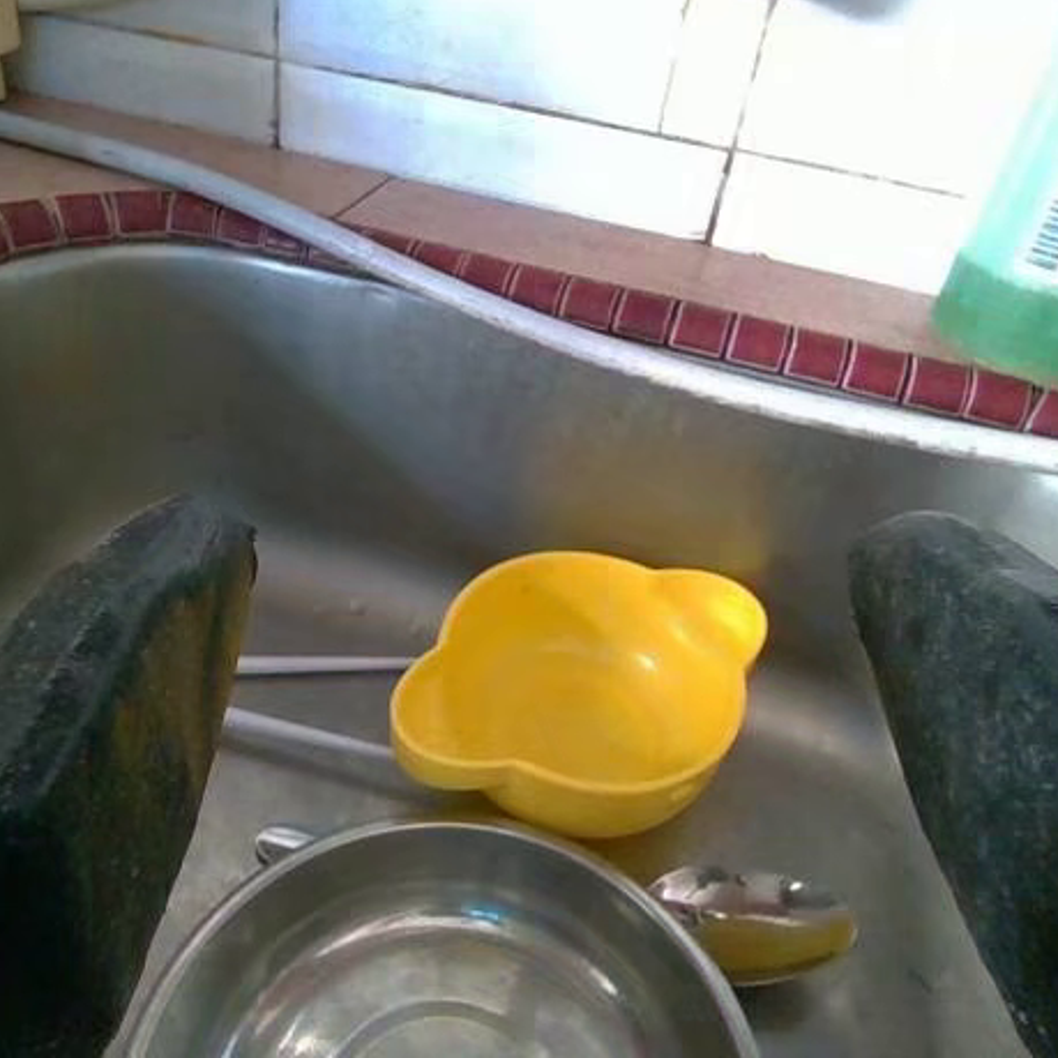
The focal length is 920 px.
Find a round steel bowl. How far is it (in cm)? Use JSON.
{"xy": [441, 966], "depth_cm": 28.4}
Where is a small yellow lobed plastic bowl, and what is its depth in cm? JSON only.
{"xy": [577, 690], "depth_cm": 34.1}
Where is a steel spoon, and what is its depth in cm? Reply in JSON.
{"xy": [754, 907], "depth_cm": 29.4}
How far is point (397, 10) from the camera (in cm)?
36.3
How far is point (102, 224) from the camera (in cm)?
33.5
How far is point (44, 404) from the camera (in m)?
0.34
